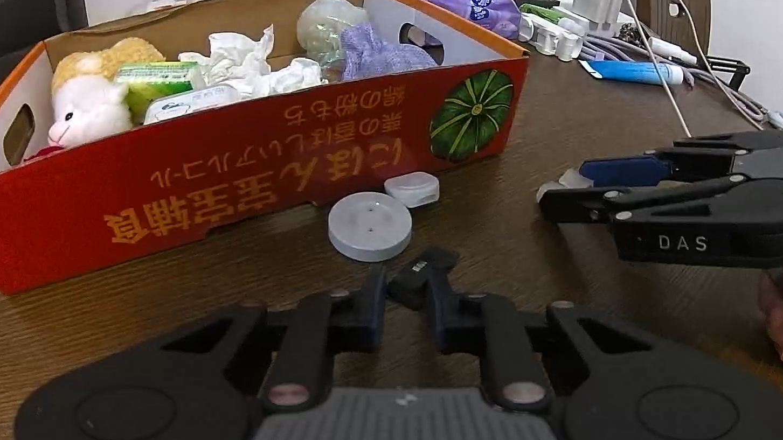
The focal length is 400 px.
In the picture, would the red cardboard box at pixel (281, 146) be moved right or left to get to the small white case at pixel (413, 189)?
Answer: right
can you tell me if the red cardboard box at pixel (281, 146) is down or up from the grey round disc in the picture?
Answer: up
If the fingers spread to 0.5 inches, is the small white case at pixel (413, 189) too wide for them?
Answer: yes
How do I get the grey round disc at pixel (371, 224) to the location of the small white case at pixel (413, 189)? Answer in camera directions: left/right, up/down, forward/back.
Answer: 0.8 inches to the right, 0.6 inches up, 0.8 inches forward
